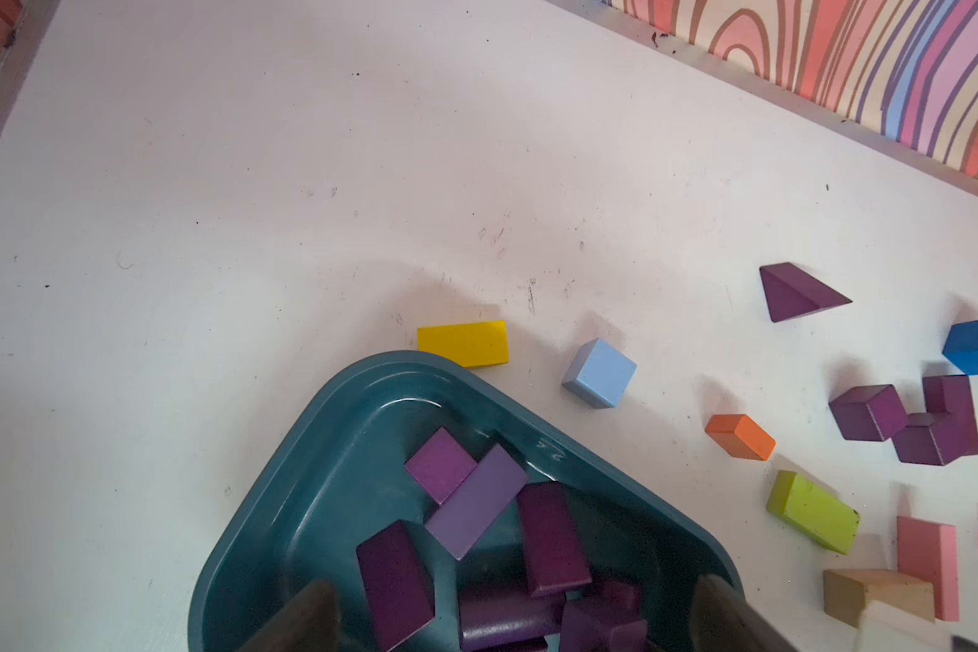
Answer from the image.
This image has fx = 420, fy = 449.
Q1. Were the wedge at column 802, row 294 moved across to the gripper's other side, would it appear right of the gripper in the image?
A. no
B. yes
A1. A

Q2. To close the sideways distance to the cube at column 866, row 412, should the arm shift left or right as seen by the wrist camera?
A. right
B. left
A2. A

